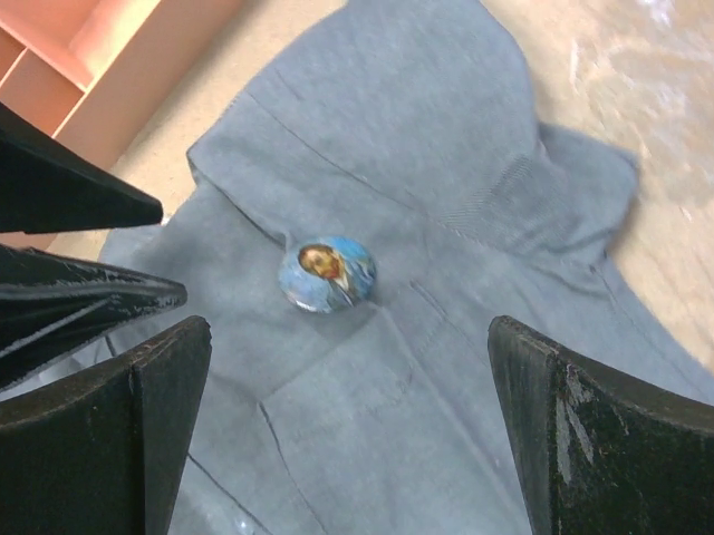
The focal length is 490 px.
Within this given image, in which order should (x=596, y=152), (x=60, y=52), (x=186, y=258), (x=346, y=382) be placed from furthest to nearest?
(x=60, y=52)
(x=186, y=258)
(x=346, y=382)
(x=596, y=152)

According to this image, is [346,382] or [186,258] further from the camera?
[186,258]

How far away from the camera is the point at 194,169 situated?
0.859 ft

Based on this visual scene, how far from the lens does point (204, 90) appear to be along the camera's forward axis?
0.285m

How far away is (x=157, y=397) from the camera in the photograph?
0.108 metres

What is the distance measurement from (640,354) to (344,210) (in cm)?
13.8

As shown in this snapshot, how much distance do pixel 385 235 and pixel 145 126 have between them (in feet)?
0.588

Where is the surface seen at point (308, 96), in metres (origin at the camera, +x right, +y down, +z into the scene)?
(-0.023, -0.082, 0.233)

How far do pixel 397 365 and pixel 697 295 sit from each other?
4.75 inches

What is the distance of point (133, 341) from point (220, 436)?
0.216ft

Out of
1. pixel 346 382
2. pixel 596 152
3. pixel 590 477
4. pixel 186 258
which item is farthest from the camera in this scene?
pixel 186 258

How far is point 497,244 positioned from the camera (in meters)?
0.198

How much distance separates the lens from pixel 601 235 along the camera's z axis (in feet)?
0.619

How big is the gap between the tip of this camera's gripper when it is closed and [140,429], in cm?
6.7

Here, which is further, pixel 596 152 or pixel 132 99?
pixel 132 99

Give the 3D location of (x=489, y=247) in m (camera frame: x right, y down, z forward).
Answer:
(0.054, -0.008, 0.200)

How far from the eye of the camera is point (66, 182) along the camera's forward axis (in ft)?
0.602

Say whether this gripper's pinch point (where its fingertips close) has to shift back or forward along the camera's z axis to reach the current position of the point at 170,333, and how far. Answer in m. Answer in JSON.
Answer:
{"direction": "back", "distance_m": 0.027}

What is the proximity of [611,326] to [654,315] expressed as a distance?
16mm

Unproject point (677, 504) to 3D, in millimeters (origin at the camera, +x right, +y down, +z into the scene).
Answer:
(43, 32, 63)

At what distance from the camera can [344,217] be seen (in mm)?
229

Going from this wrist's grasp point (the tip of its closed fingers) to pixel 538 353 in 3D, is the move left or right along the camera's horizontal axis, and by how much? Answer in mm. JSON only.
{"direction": "right", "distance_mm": 44}

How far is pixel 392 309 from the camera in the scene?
8.59 inches

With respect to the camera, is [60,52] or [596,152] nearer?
[596,152]

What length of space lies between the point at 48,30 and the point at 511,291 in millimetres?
288

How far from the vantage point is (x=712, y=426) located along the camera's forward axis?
0.065 meters

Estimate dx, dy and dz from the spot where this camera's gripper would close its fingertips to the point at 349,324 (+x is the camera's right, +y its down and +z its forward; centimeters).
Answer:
(-0.1, 0.9, 7.4)
